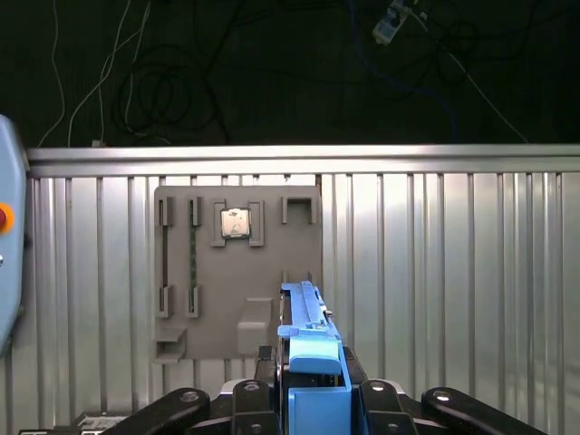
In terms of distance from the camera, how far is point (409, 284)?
1.507 ft

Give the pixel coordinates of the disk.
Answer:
(305,319)

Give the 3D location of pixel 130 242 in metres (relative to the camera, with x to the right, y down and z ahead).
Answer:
(-0.201, 0.025, 0.451)

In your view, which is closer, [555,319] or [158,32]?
[555,319]

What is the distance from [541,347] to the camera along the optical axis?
1.524 ft

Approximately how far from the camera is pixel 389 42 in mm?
1284

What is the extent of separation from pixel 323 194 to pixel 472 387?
317 mm

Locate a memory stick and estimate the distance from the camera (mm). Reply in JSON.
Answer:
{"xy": [193, 257], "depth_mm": 439}

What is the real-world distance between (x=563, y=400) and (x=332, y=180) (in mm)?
418

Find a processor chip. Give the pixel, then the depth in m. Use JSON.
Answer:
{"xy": [236, 222], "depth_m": 0.434}

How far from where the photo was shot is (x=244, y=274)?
44.6cm

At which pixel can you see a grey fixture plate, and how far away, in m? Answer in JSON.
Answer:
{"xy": [238, 273], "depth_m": 0.446}

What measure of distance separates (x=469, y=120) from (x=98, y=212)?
1.291 meters

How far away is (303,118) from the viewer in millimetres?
1278

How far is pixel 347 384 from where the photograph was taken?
122mm

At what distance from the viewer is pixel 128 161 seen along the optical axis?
0.450 metres

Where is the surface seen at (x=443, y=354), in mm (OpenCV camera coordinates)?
(198, 171, 460)

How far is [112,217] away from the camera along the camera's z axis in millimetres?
450

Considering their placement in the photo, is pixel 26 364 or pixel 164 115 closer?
pixel 26 364

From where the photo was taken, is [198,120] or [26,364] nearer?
[26,364]

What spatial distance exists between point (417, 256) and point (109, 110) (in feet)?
4.002
